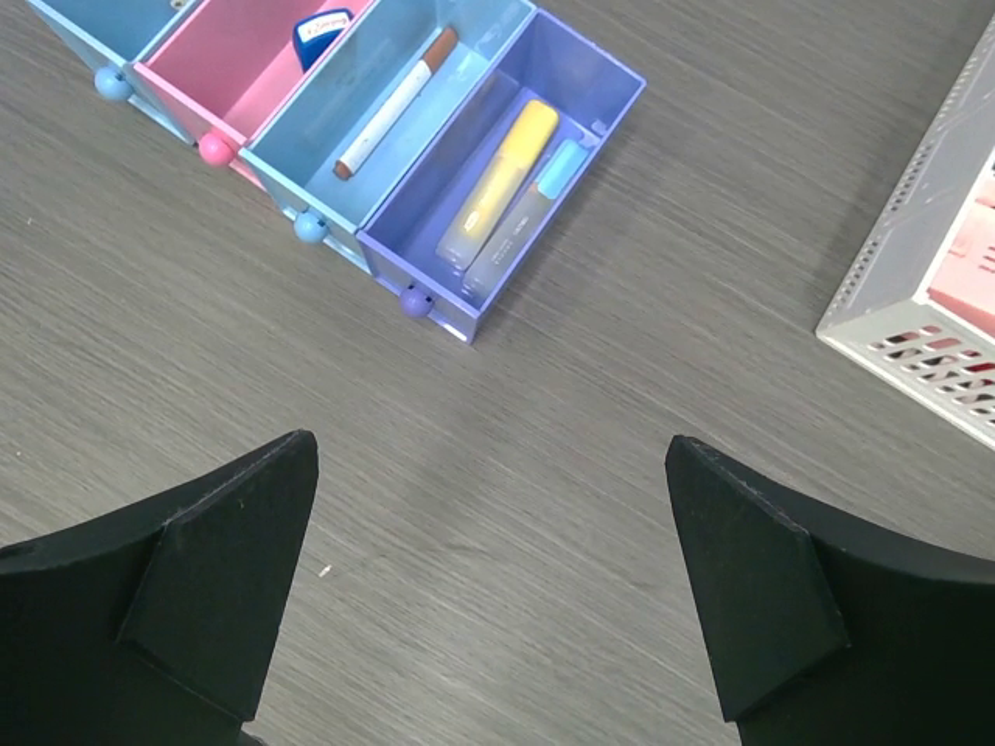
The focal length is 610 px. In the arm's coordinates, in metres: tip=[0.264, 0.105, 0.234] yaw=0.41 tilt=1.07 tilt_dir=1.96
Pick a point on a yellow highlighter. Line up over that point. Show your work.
Yellow highlighter: pixel (534, 128)
Where the gripper would land: (479, 473)
Error right in the picture ≈ 0.030 m
Error up in the picture ≈ 0.212 m
Picture right, in the arm's axes = (cos(yaw), sin(yaw)) = (cos(0.41), sin(0.41)) = (0.917, 0.399)
Picture up, in the arm's axes = (-sin(yaw), cos(yaw)) = (-0.399, 0.917)
Move = error right × picture right + error up × picture up = 0.030 × (0.917, 0.399) + 0.212 × (-0.399, 0.917) = (-0.057, 0.206) m
New position = tip + move = (0.264, 0.105) + (-0.057, 0.206) = (0.207, 0.311) m
Length of the move = √((-0.057)² + 0.206²) = 0.214 m
Lined up before the move (within 0.02 m)? 0.214 ≥ 0.02, so no
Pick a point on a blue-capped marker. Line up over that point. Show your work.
Blue-capped marker: pixel (530, 210)
Where the gripper would land: (479, 473)
Error right in the picture ≈ 0.029 m
Error up in the picture ≈ 0.161 m
Picture right, in the arm's axes = (cos(yaw), sin(yaw)) = (cos(0.41), sin(0.41)) = (0.917, 0.399)
Picture up, in the arm's axes = (-sin(yaw), cos(yaw)) = (-0.399, 0.917)
Move = error right × picture right + error up × picture up = 0.029 × (0.917, 0.399) + 0.161 × (-0.399, 0.917) = (-0.038, 0.159) m
New position = tip + move = (0.264, 0.105) + (-0.038, 0.159) = (0.226, 0.264) m
Length of the move = √((-0.038)² + 0.159²) = 0.163 m
Lined up before the move (within 0.02 m)? 0.163 ≥ 0.02, so no
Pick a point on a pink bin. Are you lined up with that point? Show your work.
Pink bin: pixel (226, 70)
Where the gripper would land: (479, 473)
Error right in the picture ≈ -0.159 m
Error up in the picture ≈ 0.238 m
Picture right, in the arm's axes = (cos(yaw), sin(yaw)) = (cos(0.41), sin(0.41)) = (0.917, 0.399)
Picture up, in the arm's axes = (-sin(yaw), cos(yaw)) = (-0.399, 0.917)
Move = error right × picture right + error up × picture up = -0.159 × (0.917, 0.399) + 0.238 × (-0.399, 0.917) = (-0.241, 0.155) m
New position = tip + move = (0.264, 0.105) + (-0.241, 0.155) = (0.023, 0.260) m
Length of the move = √((-0.241)² + 0.155²) = 0.287 m
Lined up (within 0.02 m)? 0.287 ≥ 0.02, so no
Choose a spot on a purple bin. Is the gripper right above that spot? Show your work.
Purple bin: pixel (551, 62)
Where the gripper would land: (479, 473)
Error right in the picture ≈ 0.039 m
Error up in the picture ≈ 0.242 m
Picture right, in the arm's axes = (cos(yaw), sin(yaw)) = (cos(0.41), sin(0.41)) = (0.917, 0.399)
Picture up, in the arm's axes = (-sin(yaw), cos(yaw)) = (-0.399, 0.917)
Move = error right × picture right + error up × picture up = 0.039 × (0.917, 0.399) + 0.242 × (-0.399, 0.917) = (-0.061, 0.237) m
New position = tip + move = (0.264, 0.105) + (-0.061, 0.237) = (0.203, 0.342) m
Length of the move = √((-0.061)² + 0.237²) = 0.245 m
Lined up (within 0.02 m)? 0.245 ≥ 0.02, so no
